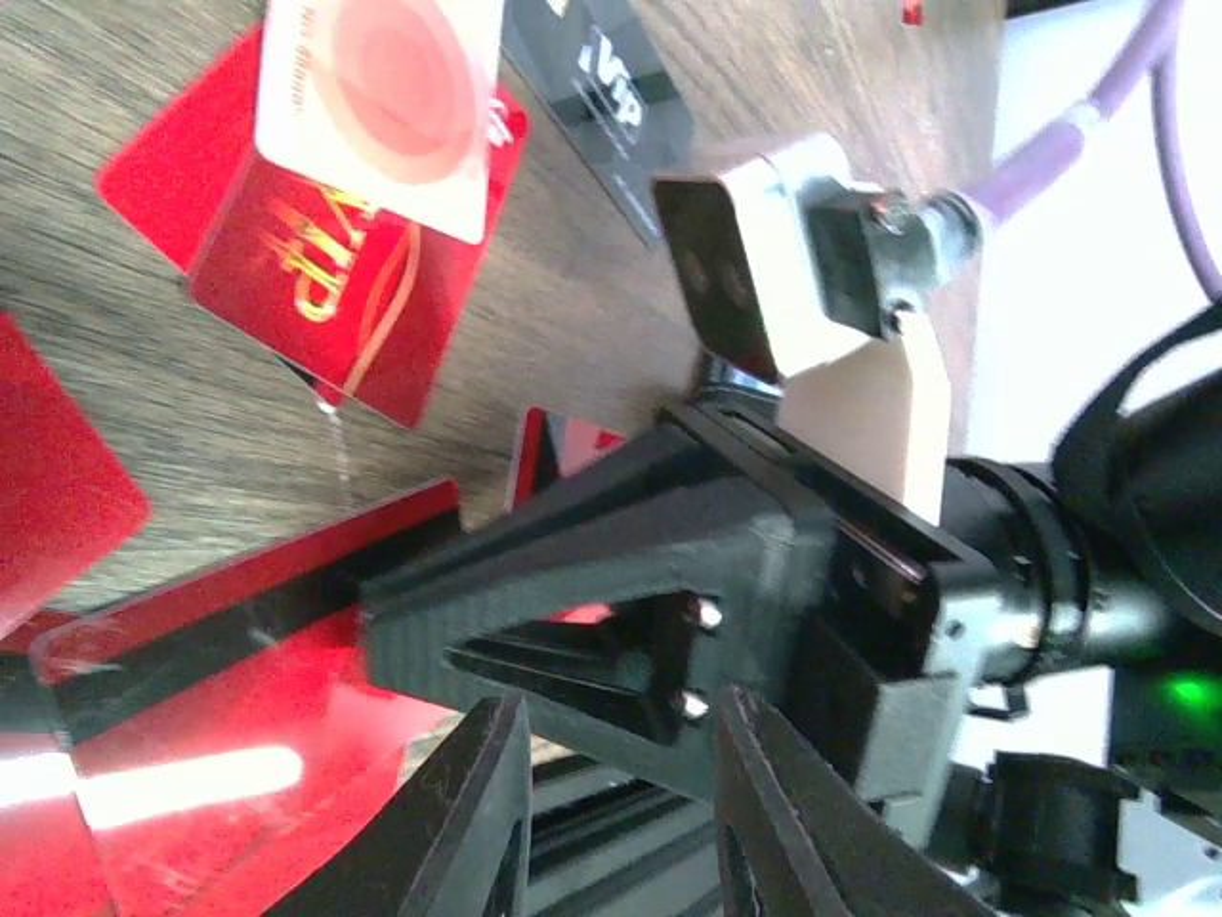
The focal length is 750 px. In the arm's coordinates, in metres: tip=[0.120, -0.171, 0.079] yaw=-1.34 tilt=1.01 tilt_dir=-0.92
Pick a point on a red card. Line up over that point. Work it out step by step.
Red card: at (69, 501)
Going straight down, the gripper lands at: (282, 634)
Gap right in the image: about -0.033 m
Gap up in the image: about 0.029 m
Image right, in the arm's axes = (cos(yaw), sin(yaw)) = (cos(-1.34), sin(-1.34)) = (0.229, -0.973)
Image up, in the arm's axes = (-sin(yaw), cos(yaw)) = (0.973, 0.229)
Move = gap right * image right + gap up * image up = -0.033 * (0.229, -0.973) + 0.029 * (0.973, 0.229) = (0.021, 0.039) m
New position = tip + move = (0.120, -0.171) + (0.021, 0.039) = (0.141, -0.132) m
Length of the move = sqrt(0.021^2 + 0.039^2) = 0.044 m
Already lined up (within 0.02 m)? 0.044 >= 0.02, so no
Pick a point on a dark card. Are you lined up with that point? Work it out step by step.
Dark card: at (587, 58)
Going straight down, the gripper lands at: (282, 634)
Gap right in the image: about 0.093 m
Gap up in the image: about 0.137 m
Image right, in the arm's axes = (cos(yaw), sin(yaw)) = (cos(-1.34), sin(-1.34)) = (0.229, -0.973)
Image up, in the arm's axes = (-sin(yaw), cos(yaw)) = (0.973, 0.229)
Move = gap right * image right + gap up * image up = 0.093 * (0.229, -0.973) + 0.137 * (0.973, 0.229) = (0.155, -0.059) m
New position = tip + move = (0.120, -0.171) + (0.155, -0.059) = (0.275, -0.230) m
Length of the move = sqrt(0.155^2 + (-0.059)^2) = 0.166 m
Lined up (within 0.02 m)? 0.166 >= 0.02, so no
